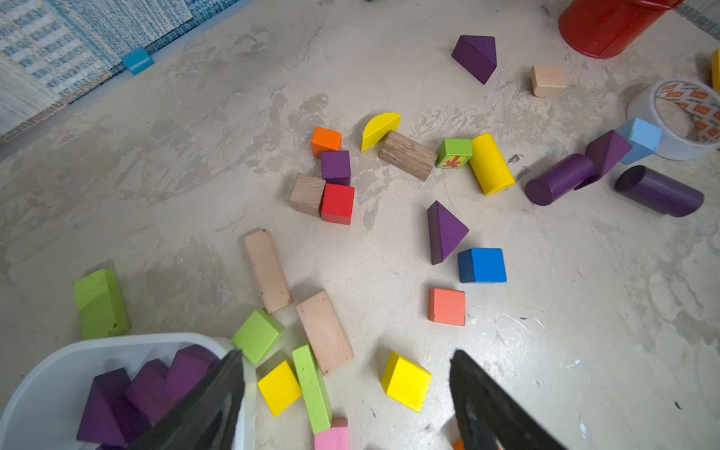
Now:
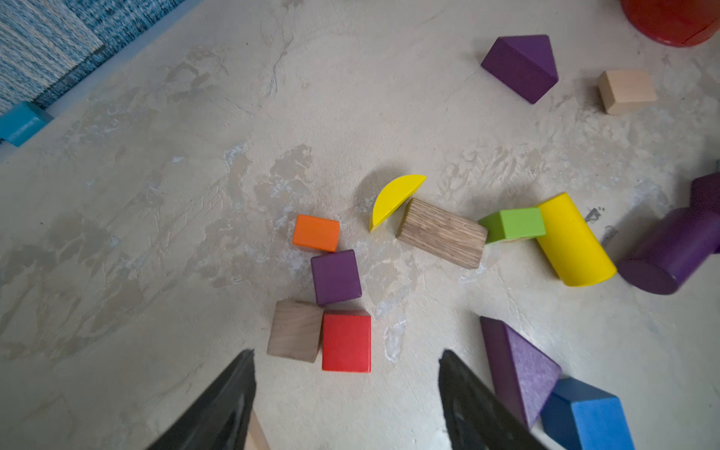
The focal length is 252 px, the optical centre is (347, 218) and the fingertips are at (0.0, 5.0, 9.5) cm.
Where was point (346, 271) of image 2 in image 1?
[342, 162]
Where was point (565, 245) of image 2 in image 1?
[485, 165]
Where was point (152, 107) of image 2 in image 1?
[224, 59]
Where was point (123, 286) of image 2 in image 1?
[197, 165]
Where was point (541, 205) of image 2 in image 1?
[473, 139]
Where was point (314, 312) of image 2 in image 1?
[320, 181]
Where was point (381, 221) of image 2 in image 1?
[369, 145]
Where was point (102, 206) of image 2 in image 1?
[187, 117]
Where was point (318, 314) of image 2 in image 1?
[322, 182]
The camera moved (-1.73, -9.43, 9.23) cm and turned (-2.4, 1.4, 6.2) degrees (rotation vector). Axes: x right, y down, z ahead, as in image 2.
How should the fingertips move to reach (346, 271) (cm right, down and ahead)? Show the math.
In image 1: (342, 162)
Lens distortion: small
With the camera's turn undone = (342, 162) rotated by (2.4, -1.4, -6.2) degrees = (329, 152)
Parallax in y = 152 - 271 = -119 px
Pixels from centre = 152 - 218 = -66 px
Depth = (focal length * move down - pixels from centre * move ahead) / parallax = (252 * (-9.43) - (-66) * 9.23) / (-119) = (-2376.36 - (-609.18)) / (-119) = -1767.18 / (-119) = 14.9 cm
Right of the camera ~ -0.1 cm
Down from the camera ~ 2.9 cm
Offset = (right, down, depth) - fingertips = (-0.1, 2.9, 14.9) - (0.0, 5.0, 9.5) = (-0.1, -2.1, 5.4) cm
Would closing now pinch that exact spot? no
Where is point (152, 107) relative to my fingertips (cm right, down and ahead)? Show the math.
In image 1: (224, 59)
Lens distortion: small, but non-square pixels can throw off triangulation
Estimated depth ~ 21.0 cm
Right of the camera ~ -16.3 cm
Down from the camera ~ -8.7 cm
Offset = (right, down, depth) - fingertips = (-16.3, -8.7, 21.0) - (0.0, 5.0, 9.5) = (-16.3, -13.7, 11.5) cm
Would closing now pinch that exact spot? no
